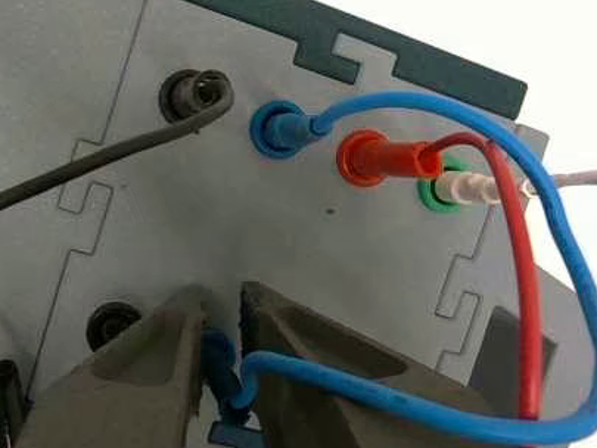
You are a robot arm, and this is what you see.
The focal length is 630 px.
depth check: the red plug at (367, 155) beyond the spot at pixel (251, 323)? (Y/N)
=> Y
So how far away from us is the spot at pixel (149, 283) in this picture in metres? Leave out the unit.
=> 0.146
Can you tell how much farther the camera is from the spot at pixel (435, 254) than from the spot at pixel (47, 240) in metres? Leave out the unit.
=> 0.033
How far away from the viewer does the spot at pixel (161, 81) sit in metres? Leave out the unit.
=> 0.141
